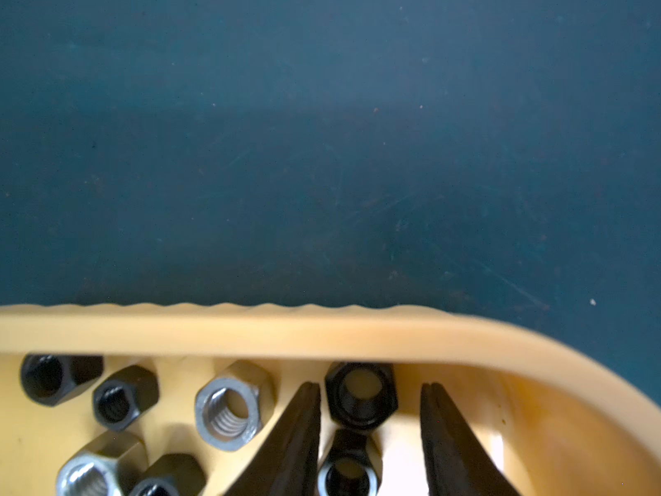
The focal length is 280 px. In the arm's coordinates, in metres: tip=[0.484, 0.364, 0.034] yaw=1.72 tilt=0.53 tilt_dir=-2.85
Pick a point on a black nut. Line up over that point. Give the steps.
Black nut: at (360, 397)
Where the gripper would land: (367, 396)
Gap right in the picture ≈ -0.003 m
Gap up in the picture ≈ -0.002 m
Picture right, in the arm's axes = (cos(yaw), sin(yaw)) = (cos(1.72), sin(1.72)) = (-0.149, 0.989)
Picture up, in the arm's axes = (-sin(yaw), cos(yaw)) = (-0.989, -0.149)
Move = gap right * picture right + gap up * picture up = -0.003 * (-0.149, 0.989) + (-0.002) * (-0.989, -0.149) = (0.002, -0.003) m
Target = tip + move = (0.484, 0.364) + (0.002, -0.003) = (0.486, 0.361) m
Length of the move = sqrt(0.002^2 + (-0.003)^2) = 0.004 m
Lined up before the move (within 0.02 m)? 0.004 < 0.02, so yes
